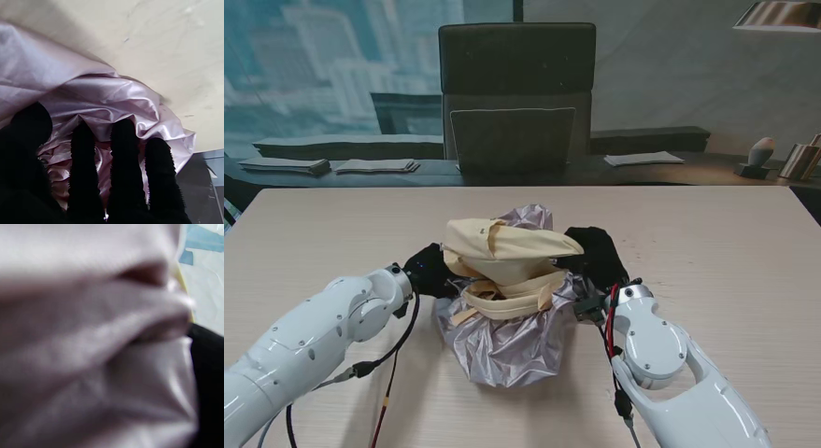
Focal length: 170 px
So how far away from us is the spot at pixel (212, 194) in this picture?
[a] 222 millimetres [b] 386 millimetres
[b]
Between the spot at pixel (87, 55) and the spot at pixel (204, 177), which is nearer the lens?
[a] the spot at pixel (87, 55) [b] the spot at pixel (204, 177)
[a]
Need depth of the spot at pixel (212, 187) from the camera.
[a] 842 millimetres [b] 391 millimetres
[b]
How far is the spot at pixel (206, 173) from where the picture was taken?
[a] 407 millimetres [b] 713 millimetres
[a]
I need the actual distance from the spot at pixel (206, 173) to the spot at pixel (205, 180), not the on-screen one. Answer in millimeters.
17 millimetres
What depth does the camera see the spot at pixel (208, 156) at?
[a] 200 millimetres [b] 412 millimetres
[b]
